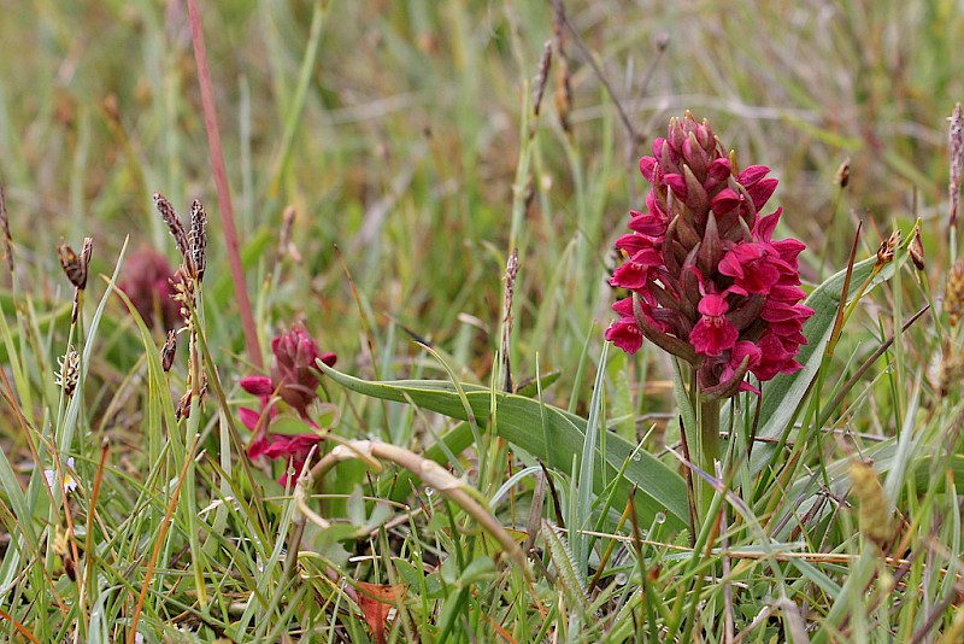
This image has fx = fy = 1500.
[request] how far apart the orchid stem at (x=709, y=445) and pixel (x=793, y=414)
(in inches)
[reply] 0.7
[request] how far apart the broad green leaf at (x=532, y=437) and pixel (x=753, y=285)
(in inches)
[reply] 2.1
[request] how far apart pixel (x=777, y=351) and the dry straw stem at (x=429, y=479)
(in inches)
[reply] 2.7
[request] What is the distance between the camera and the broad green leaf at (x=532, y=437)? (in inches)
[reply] 11.3
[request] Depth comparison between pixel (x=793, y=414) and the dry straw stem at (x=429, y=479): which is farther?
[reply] pixel (x=793, y=414)
